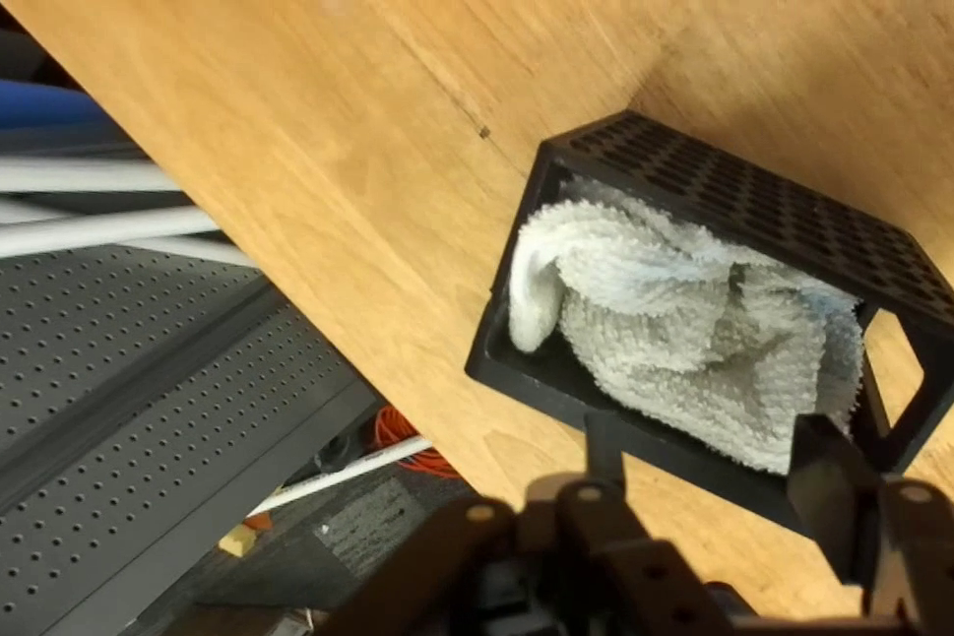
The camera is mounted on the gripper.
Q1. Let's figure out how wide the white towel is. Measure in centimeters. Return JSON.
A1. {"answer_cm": 5.9}

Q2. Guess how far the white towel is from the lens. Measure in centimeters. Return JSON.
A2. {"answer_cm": 22.4}

